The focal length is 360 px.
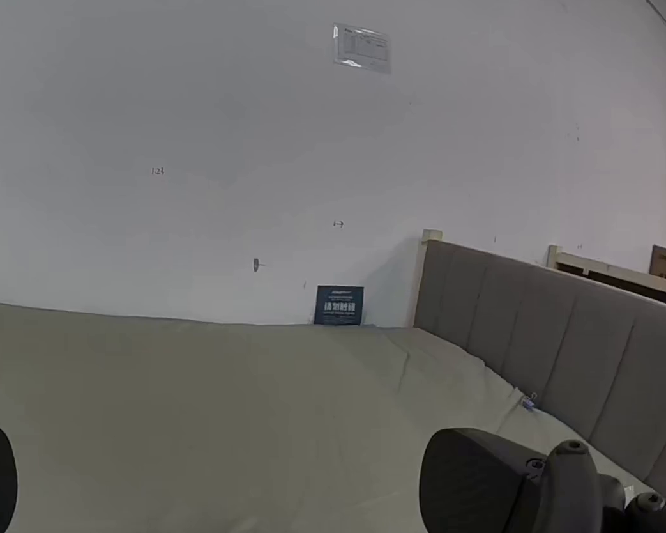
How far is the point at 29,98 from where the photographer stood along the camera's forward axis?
31.17 inches

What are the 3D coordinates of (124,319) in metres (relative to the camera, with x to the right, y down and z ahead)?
(-0.607, 0.165, 0.943)

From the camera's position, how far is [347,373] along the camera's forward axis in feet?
2.802

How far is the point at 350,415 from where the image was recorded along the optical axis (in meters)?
0.674

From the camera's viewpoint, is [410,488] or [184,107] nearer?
[410,488]

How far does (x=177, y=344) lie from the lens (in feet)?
2.797

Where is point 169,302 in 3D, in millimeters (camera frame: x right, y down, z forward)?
(-522, 122, 1084)

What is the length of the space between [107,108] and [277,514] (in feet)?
3.775

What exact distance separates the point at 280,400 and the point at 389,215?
2.655 ft

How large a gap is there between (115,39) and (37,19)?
1.063 ft

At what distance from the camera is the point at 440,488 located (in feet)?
0.282

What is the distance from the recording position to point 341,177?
1.211m

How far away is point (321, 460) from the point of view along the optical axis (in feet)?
1.746

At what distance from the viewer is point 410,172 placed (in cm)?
129.8

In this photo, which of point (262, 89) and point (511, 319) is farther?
point (262, 89)

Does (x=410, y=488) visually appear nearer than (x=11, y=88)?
Yes

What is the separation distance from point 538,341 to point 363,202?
727 mm

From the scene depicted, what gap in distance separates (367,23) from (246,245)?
3.031ft

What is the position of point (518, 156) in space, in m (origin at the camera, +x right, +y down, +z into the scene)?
(0.851, -0.460, 1.478)

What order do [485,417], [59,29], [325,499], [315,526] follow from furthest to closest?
[59,29] > [485,417] > [325,499] > [315,526]

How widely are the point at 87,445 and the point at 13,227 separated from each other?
89.8cm

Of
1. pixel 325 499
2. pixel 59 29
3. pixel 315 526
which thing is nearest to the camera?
pixel 315 526

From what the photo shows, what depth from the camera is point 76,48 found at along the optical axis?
82.0 centimetres
